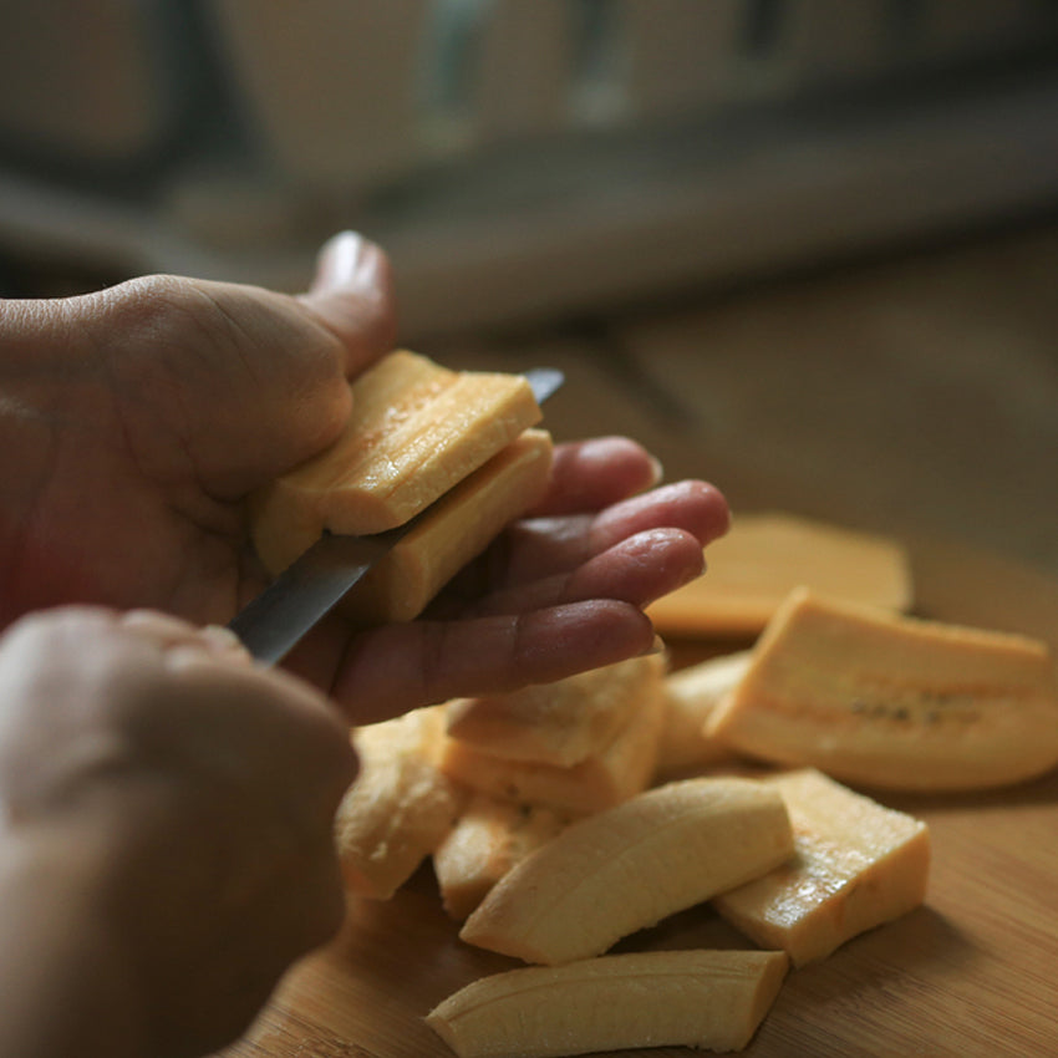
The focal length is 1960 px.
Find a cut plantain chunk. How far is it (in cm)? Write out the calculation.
Position in the image: (614, 1003)
Edges: (430, 1023), (781, 983)
Apparent span = √((781 - 430)² + (1023 - 983)²) = 353 px
True span ≈ 6.9 cm
Depth = focal length × true span / apparent span = 1960 × 6.9 / 353 = 38.3 cm
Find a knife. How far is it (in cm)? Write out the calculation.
Position in the image: (330, 571)
Edges: (245, 646), (561, 372)
Apparent span = √((561 - 245)² + (646 - 372)²) = 418 px
True span ≈ 8.2 cm
Depth = focal length × true span / apparent span = 1960 × 8.2 / 418 = 38.4 cm
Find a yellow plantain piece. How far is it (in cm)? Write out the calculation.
Position in the image: (634, 868)
Edges: (464, 940), (783, 805)
Apparent span = √((783 - 464)² + (940 - 805)²) = 346 px
True span ≈ 7.2 cm
Depth = focal length × true span / apparent span = 1960 × 7.2 / 346 = 40.8 cm
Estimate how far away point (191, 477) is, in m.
0.424
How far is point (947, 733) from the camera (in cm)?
45.6
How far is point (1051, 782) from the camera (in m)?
0.460
